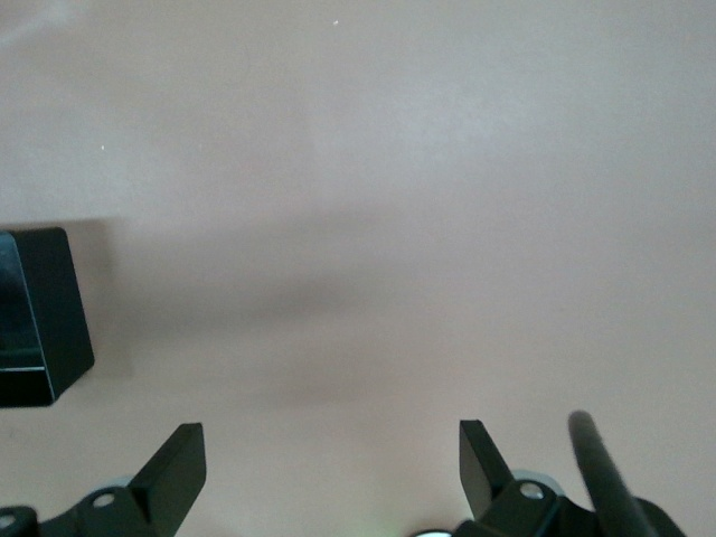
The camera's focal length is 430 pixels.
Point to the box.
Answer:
column 34, row 313
